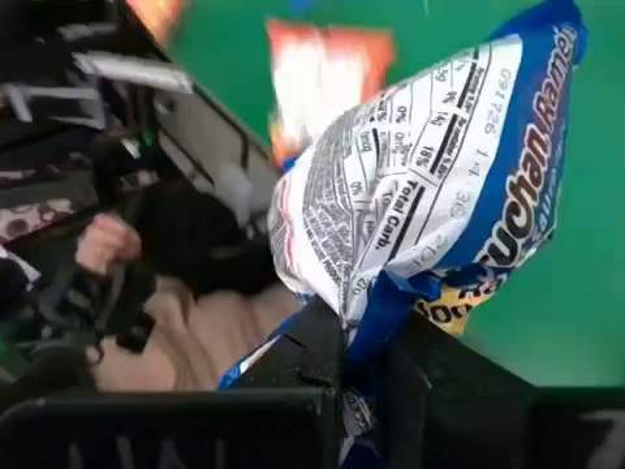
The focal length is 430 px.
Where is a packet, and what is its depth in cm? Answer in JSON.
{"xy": [414, 206], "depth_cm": 8.6}
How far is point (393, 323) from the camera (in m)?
0.08
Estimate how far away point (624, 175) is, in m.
0.26
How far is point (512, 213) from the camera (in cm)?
8.7
